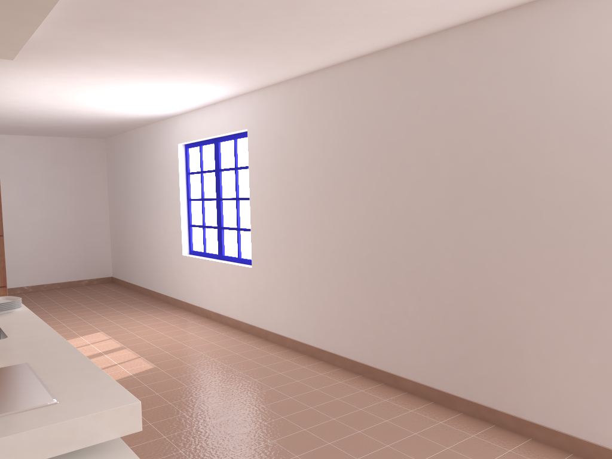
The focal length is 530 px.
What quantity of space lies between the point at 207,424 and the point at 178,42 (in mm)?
2519

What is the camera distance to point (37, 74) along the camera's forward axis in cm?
434

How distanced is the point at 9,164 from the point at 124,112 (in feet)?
10.3

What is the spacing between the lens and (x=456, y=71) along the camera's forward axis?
337 centimetres

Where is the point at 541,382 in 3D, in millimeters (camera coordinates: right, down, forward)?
(1353, 882, 3050)

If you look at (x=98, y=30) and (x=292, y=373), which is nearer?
(x=98, y=30)

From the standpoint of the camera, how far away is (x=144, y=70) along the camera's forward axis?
431 centimetres

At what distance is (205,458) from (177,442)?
0.96ft

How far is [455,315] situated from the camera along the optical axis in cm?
350

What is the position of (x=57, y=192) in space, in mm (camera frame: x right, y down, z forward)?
(-4093, -604, 8716)

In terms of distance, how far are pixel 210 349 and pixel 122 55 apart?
2.74 metres

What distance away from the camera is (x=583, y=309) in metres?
2.83

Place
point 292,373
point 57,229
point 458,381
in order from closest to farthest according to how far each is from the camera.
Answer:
point 458,381 → point 292,373 → point 57,229

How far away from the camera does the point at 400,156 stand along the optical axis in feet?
12.5

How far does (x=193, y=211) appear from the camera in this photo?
6.96 metres

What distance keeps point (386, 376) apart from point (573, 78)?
2.41m

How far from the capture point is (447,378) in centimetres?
359

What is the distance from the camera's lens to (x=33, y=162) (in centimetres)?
848

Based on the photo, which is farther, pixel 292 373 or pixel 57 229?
pixel 57 229

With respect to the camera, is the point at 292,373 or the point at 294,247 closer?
the point at 292,373

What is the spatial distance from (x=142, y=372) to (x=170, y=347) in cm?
73

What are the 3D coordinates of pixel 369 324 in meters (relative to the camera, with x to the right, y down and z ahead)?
(0.50, 0.74, 4.17)

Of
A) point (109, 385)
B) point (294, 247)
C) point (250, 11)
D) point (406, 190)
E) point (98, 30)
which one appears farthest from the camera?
point (294, 247)
